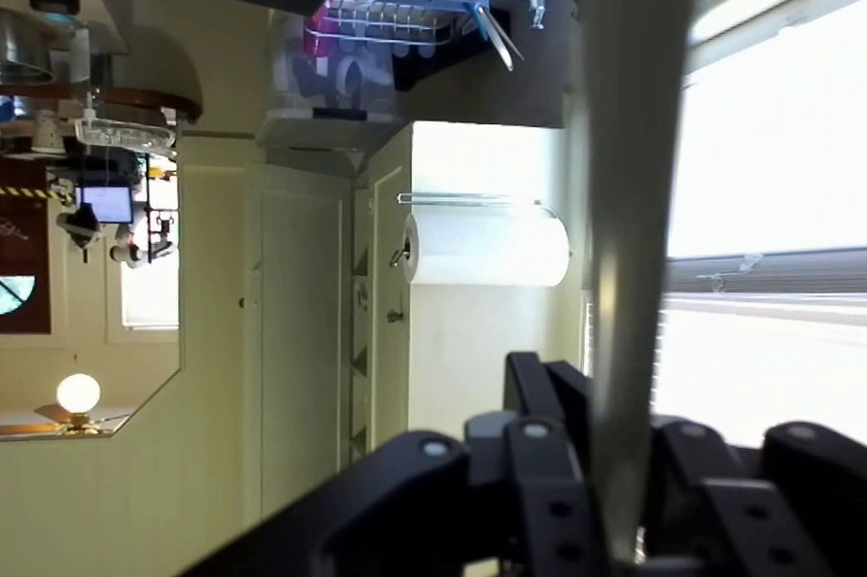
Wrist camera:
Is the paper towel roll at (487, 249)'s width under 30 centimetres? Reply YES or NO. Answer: YES
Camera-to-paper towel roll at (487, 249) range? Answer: 129 centimetres.
